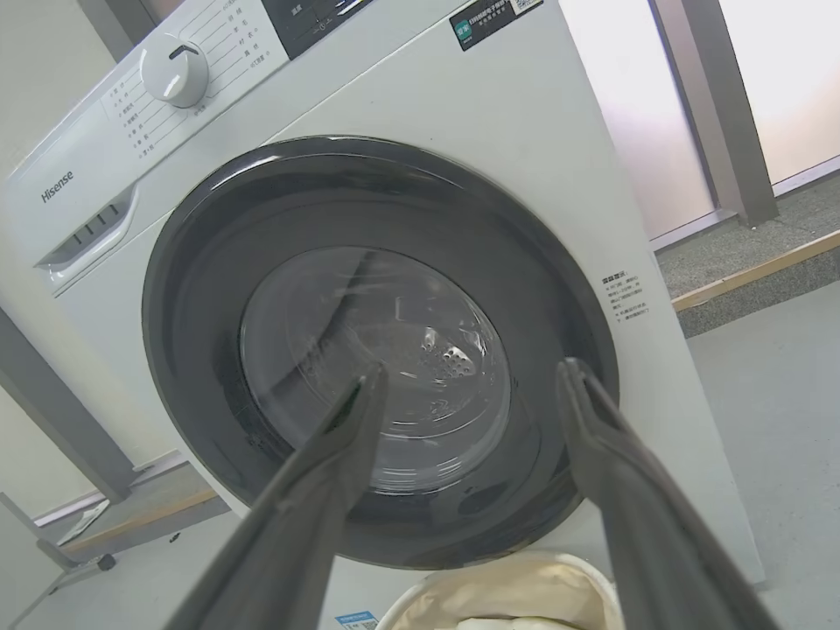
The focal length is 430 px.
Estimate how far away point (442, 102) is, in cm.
34.4
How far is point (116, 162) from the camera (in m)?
0.42
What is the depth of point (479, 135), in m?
0.35
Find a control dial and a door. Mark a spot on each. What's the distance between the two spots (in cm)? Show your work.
Control dial: pixel (174, 72), depth ≈ 36.5 cm
Door: pixel (204, 227), depth ≈ 39.0 cm
Offset in the image plane ≈ 13.3 cm
Depth offset = 39.0 − 36.5 = 2.5 cm
Total distance = √(offset in the image plane² + depth offset²) = √(13.3² + 2.5²) = 13.5 cm
